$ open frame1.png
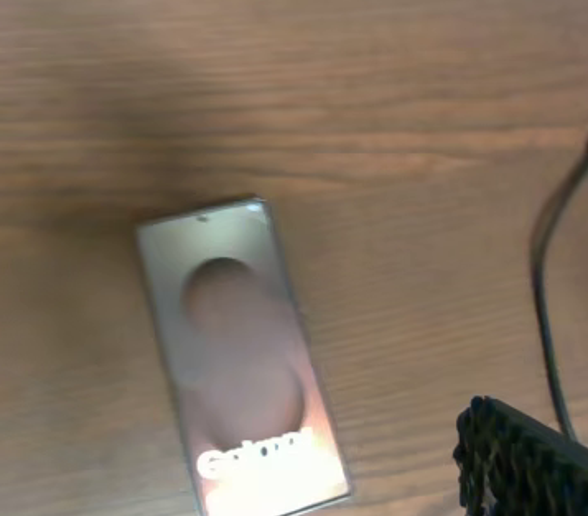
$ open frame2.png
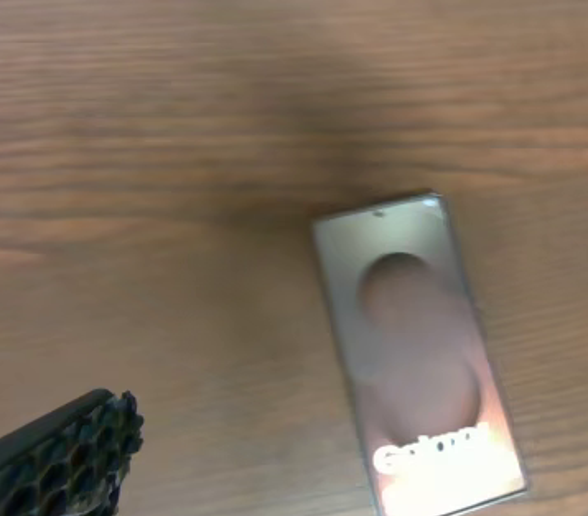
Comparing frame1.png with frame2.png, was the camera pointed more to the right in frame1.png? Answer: yes
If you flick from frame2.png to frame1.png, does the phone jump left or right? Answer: left
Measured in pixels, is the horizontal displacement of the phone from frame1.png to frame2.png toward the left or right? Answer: right
